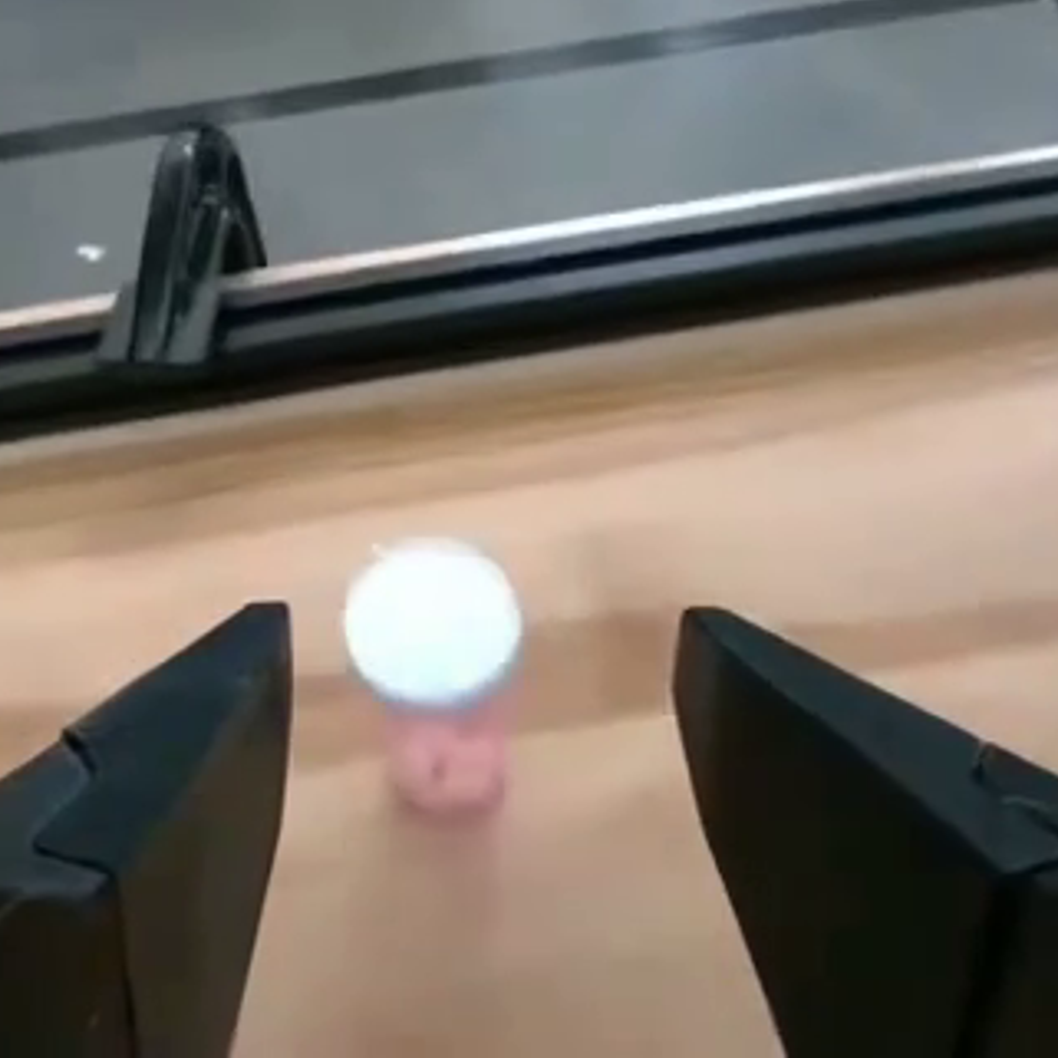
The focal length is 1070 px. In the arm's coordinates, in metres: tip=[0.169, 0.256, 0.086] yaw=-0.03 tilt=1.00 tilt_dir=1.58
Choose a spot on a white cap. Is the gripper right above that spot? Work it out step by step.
White cap: at (433, 664)
Where the gripper would land: (502, 913)
Offset right in the image ≈ -0.009 m
Offset up in the image ≈ 0.018 m
Image right, in the arm's axes = (cos(yaw), sin(yaw)) = (cos(-0.03), sin(-0.03)) = (1.000, -0.030)
Image up, in the arm's axes = (-sin(yaw), cos(yaw)) = (0.030, 1.000)
Move = offset right × image right + offset up × image up = -0.009 × (1.000, -0.030) + 0.018 × (0.030, 1.000) = (-0.008, 0.018) m
New position = tip + move = (0.169, 0.256) + (-0.008, 0.018) = (0.161, 0.274) m
Distance to move = √((-0.008)² + 0.018²) = 0.01970 m
Lined up (within 0.02 m)? 0.01970 < 0.02, so yes
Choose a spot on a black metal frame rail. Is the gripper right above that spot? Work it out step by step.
Black metal frame rail: at (667, 229)
Where the gripper would land: (502, 913)
Offset right in the image ≈ 0.048 m
Offset up in the image ≈ 0.156 m
Image right, in the arm's axes = (cos(yaw), sin(yaw)) = (cos(-0.03), sin(-0.03)) = (1.000, -0.030)
Image up, in the arm's axes = (-sin(yaw), cos(yaw)) = (0.030, 1.000)
Move = offset right × image right + offset up × image up = 0.048 × (1.000, -0.030) + 0.156 × (0.030, 1.000) = (0.053, 0.155) m
New position = tip + move = (0.169, 0.256) + (0.053, 0.155) = (0.222, 0.411) m
Distance to move = √(0.053² + 0.155²) = 0.164 m
Lined up (within 0.02 m)? 0.164 ≥ 0.02, so no
